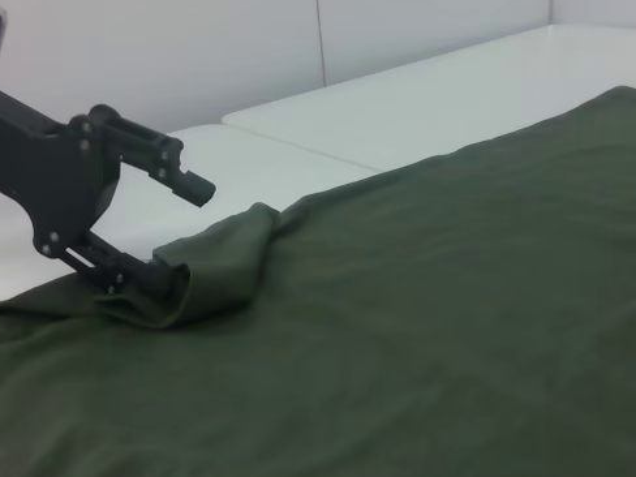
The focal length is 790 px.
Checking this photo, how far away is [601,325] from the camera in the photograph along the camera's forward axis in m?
0.412

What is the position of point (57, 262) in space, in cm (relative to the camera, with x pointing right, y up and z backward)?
(-18.5, -1.7, -56.4)

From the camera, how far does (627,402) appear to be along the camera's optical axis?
349 mm

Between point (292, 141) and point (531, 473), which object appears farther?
point (292, 141)

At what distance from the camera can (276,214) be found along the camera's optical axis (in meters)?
0.593

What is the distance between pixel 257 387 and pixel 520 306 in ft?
0.509

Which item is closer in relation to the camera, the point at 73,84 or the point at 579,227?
the point at 579,227

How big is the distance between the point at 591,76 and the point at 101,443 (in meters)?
0.748

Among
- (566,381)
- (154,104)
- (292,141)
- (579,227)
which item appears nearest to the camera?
(566,381)

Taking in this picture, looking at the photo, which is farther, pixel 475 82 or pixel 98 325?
pixel 475 82

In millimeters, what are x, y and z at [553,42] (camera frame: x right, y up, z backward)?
(328, 273, -1120)

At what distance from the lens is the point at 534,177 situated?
62.5 centimetres

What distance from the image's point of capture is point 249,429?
356 millimetres

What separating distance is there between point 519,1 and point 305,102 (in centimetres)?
42.8

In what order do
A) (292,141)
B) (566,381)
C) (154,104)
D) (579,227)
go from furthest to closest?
1. (154,104)
2. (292,141)
3. (579,227)
4. (566,381)

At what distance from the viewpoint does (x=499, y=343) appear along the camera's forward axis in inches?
15.94

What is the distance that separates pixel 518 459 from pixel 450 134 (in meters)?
0.484

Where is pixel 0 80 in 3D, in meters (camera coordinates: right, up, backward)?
(-0.323, 0.161, -0.820)

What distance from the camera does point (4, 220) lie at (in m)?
0.661

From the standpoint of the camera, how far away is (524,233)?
0.528 metres

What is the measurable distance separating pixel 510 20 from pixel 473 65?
0.191 m

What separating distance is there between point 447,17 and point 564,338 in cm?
80.5

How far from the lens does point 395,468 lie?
32.3 centimetres
